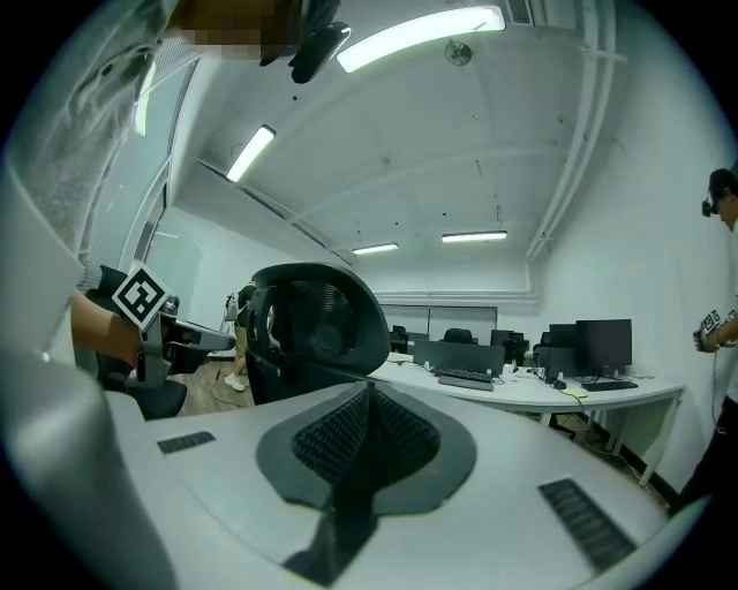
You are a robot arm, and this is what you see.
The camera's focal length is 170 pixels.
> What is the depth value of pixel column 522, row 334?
About 2849 mm.
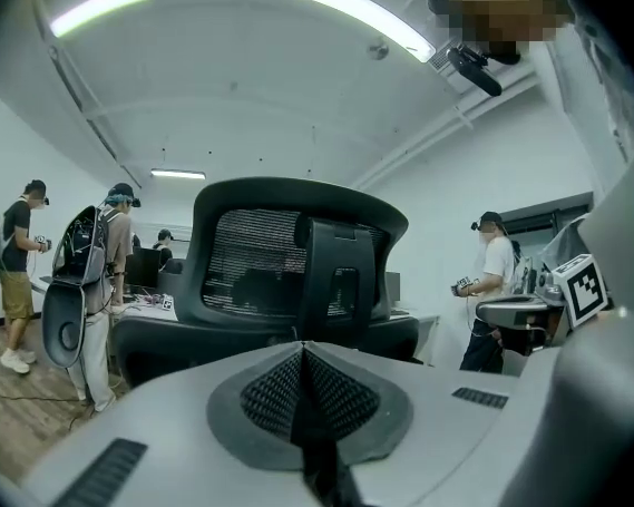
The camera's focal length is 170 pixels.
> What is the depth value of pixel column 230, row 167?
About 3354 mm.
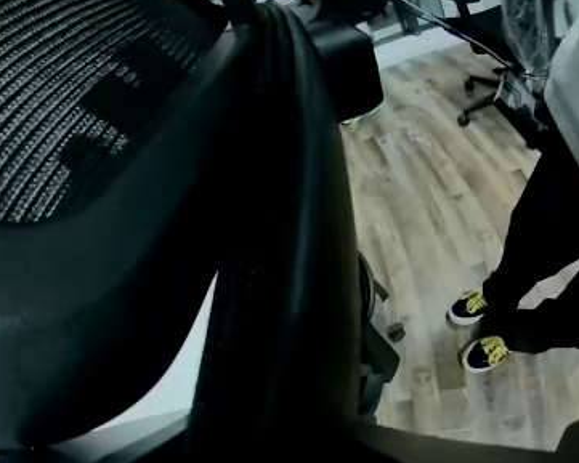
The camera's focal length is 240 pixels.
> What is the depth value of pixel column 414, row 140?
About 1423 mm.
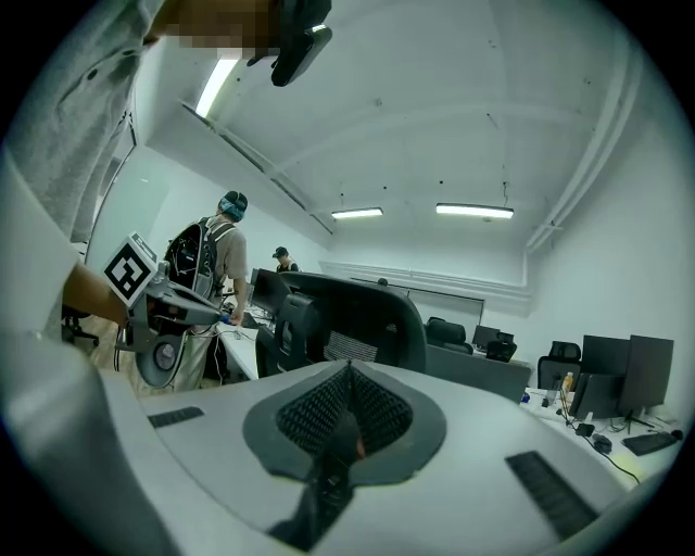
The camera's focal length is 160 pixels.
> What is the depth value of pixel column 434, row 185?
About 2563 mm.
